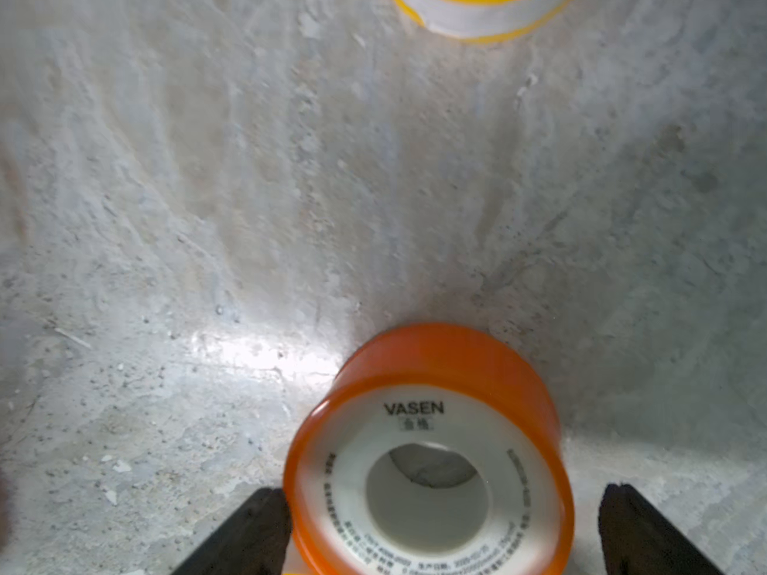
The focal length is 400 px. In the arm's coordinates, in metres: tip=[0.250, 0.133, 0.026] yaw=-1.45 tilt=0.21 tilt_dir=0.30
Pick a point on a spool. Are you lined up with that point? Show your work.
Spool: pixel (442, 554)
Where the gripper would land: (441, 446)
Error right in the image ≈ 0.000 m
Error up in the image ≈ -0.013 m
Image right, in the arm's axes = (cos(yaw), sin(yaw)) = (cos(-1.45), sin(-1.45)) = (0.121, -0.993)
Image up, in the arm's axes = (-sin(yaw), cos(yaw)) = (0.993, 0.121)
Move = error right × image right + error up × image up = 0.000 × (0.121, -0.993) + (-0.013) × (0.993, 0.121) = (-0.013, -0.002) m
Goal = tip + move = (0.250, 0.133) + (-0.013, -0.002) = (0.237, 0.131) m
Length of the move = √((-0.013)² + (-0.002)²) = 0.013 m
Lined up (within 0.02 m)? 0.013 < 0.02, so yes
